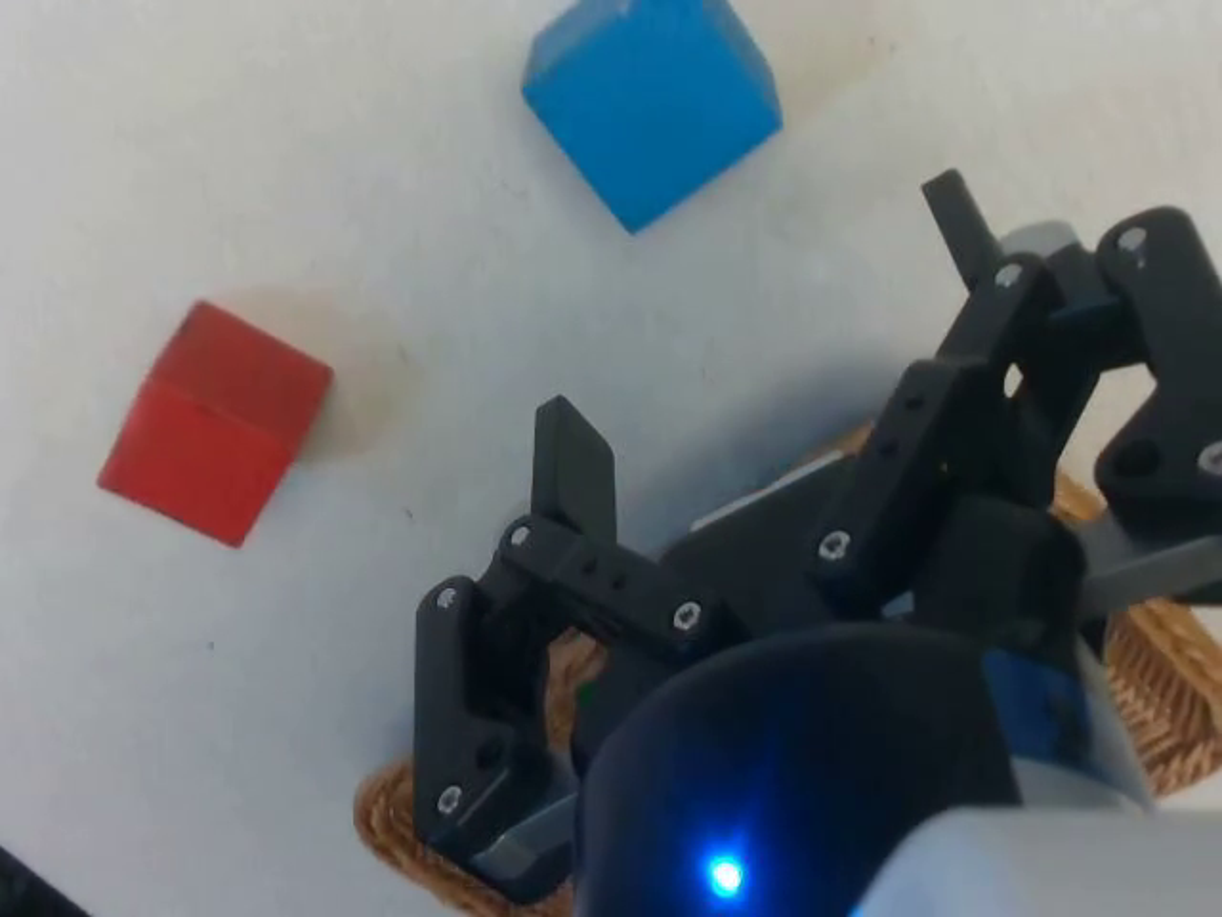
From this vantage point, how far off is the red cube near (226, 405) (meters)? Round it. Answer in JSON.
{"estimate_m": 0.36}
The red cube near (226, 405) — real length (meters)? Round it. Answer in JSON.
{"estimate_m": 0.07}
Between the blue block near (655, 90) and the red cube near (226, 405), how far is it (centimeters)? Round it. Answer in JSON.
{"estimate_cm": 16}
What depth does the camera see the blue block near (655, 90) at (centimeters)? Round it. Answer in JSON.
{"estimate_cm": 29}
